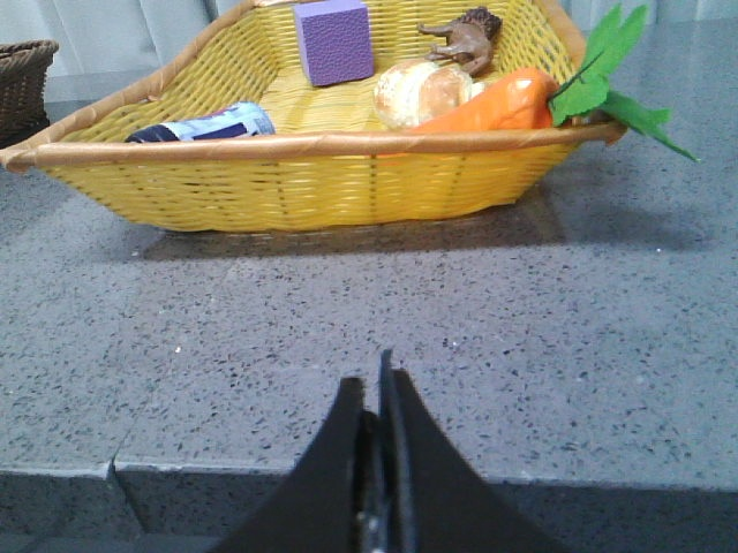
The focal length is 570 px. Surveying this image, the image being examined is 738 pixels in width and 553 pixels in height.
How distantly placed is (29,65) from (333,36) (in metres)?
0.288

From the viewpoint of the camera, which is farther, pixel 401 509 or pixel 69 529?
pixel 69 529

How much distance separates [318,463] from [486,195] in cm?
22.5

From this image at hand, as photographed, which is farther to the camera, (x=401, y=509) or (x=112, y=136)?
(x=112, y=136)

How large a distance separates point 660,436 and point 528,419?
0.039 metres

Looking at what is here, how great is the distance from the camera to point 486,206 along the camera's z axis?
0.302 meters

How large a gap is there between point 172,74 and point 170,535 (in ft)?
1.144

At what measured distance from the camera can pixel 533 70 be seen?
0.264m

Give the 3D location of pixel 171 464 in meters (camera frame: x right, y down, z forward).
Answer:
(-0.065, 0.067, 0.191)

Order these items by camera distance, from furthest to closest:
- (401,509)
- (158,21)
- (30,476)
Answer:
(158,21) → (30,476) → (401,509)

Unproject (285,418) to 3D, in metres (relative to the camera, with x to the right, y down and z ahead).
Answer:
(-0.028, 0.056, 0.203)

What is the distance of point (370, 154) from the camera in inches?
9.96

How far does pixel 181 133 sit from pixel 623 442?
0.262 metres

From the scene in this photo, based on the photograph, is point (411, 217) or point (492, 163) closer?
point (492, 163)

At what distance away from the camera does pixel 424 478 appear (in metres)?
0.077

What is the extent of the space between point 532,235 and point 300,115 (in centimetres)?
26.2

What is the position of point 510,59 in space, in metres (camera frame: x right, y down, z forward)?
(0.122, -0.172, 0.482)

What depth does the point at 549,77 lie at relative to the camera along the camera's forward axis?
26.3cm

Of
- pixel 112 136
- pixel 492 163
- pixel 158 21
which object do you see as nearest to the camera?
pixel 492 163

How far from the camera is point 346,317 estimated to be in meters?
0.249

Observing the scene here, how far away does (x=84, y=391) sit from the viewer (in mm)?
228

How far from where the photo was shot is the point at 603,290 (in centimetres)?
24.6

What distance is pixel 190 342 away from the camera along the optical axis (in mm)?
246
